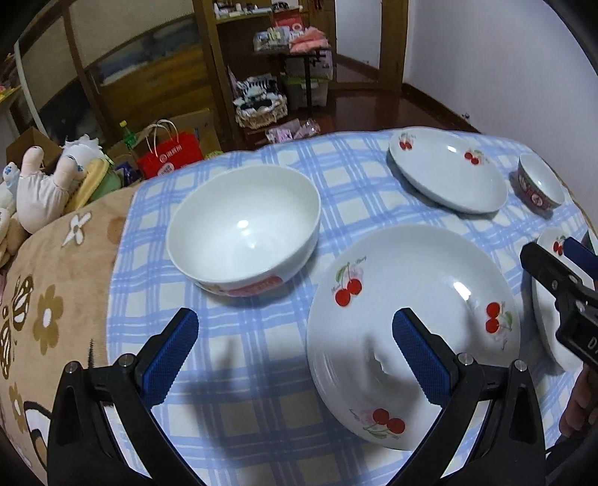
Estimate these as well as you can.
What's the depth to pixel [333, 270] in mm? Answer: 180
What is the Euclidean distance between pixel [236, 384] and pixel [385, 369] in mm? Answer: 117
which is deeper pixel [126, 279] or pixel [205, 116] Answer: pixel [205, 116]
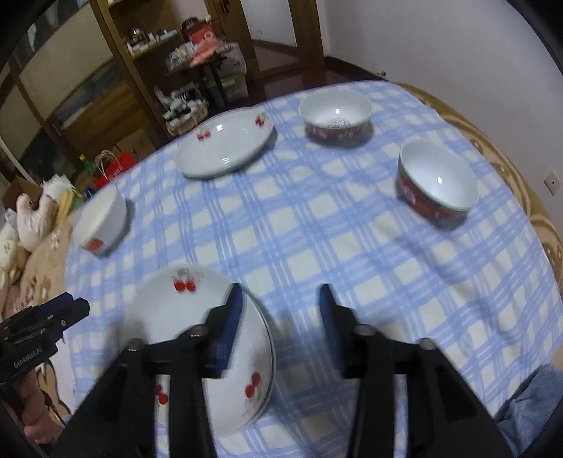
What's the depth to pixel [221, 244] in mm? Answer: 255
What is the Euclidean distance between pixel [286, 140] and pixel [224, 80] in mm? Answer: 1311
which is deeper pixel [334, 313] or pixel [314, 72] Answer: pixel [314, 72]
